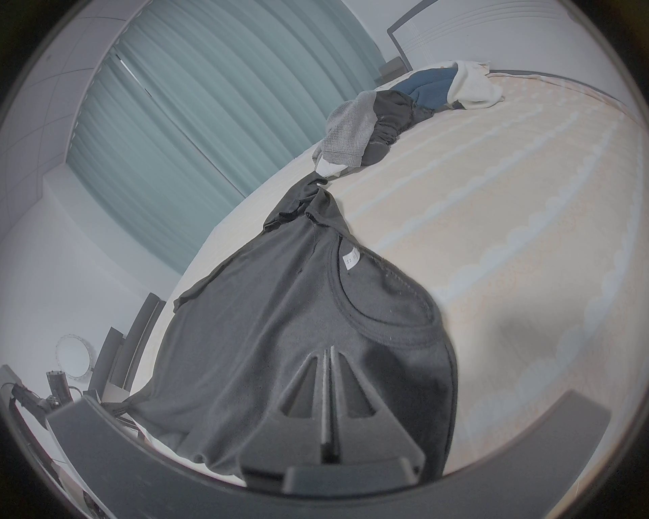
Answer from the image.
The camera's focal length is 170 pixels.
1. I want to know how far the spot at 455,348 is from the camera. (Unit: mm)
79 mm
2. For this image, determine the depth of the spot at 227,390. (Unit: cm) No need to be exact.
12 cm
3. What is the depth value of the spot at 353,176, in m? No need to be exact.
0.31 m
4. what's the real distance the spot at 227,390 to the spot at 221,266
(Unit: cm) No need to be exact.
34 cm
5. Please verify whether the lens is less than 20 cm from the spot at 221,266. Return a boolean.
false
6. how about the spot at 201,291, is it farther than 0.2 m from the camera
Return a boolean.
true
